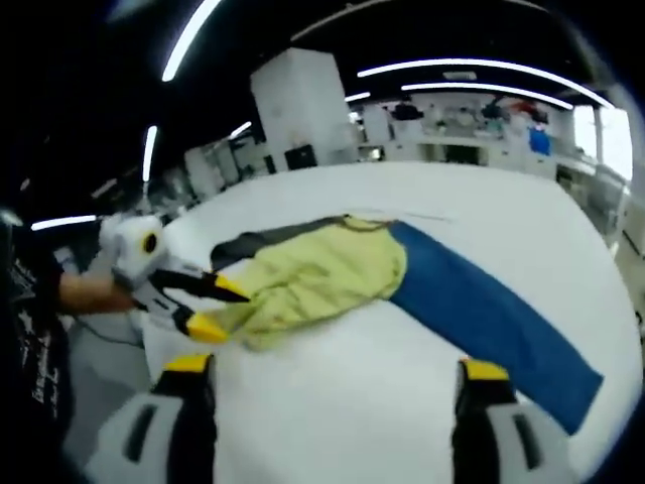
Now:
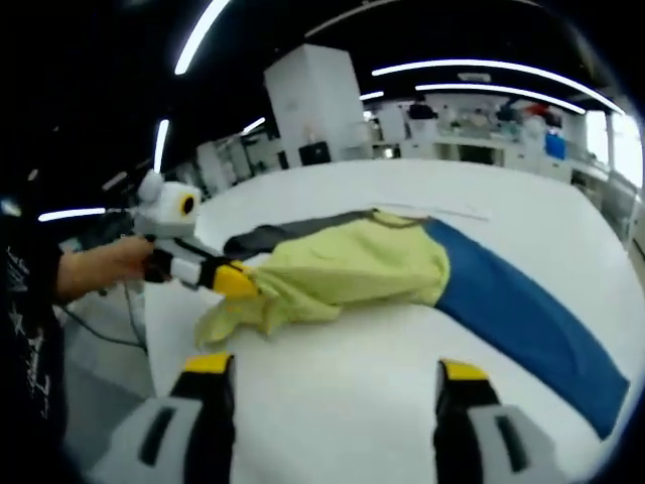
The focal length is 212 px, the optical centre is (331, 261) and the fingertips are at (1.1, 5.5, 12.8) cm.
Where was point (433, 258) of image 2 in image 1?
[394, 260]
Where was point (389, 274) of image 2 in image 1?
[355, 277]
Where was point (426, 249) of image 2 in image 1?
[389, 251]
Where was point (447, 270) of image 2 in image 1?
[405, 271]
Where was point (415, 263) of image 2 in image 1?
[378, 266]
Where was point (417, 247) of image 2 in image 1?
[381, 250]
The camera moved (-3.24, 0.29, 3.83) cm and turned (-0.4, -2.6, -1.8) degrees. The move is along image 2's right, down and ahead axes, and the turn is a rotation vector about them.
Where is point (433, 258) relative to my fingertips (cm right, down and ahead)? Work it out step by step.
Same point in image 1: (394, 260)
Lens distortion: too large to triangulate
Estimated depth: about 25.4 cm
Right of the camera: about 13.3 cm
Down from the camera: about -0.3 cm
From the fingertips = (right, down, depth) - fingertips = (13.3, -0.3, 25.4) - (1.1, 5.5, 12.8) = (12.2, -5.8, 12.6) cm
Would closing now pinch that exact spot? no
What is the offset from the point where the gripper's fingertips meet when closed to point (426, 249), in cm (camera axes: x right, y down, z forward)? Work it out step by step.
Same point in image 1: (389, 251)
Lens distortion: too large to triangulate
Estimated depth: about 28.3 cm
Right of the camera: about 13.7 cm
Down from the camera: about -1.7 cm
From the fingertips = (right, down, depth) - fingertips = (13.7, -1.7, 28.3) - (1.1, 5.5, 12.8) = (12.6, -7.2, 15.5) cm
Would closing now pinch that exact spot? no
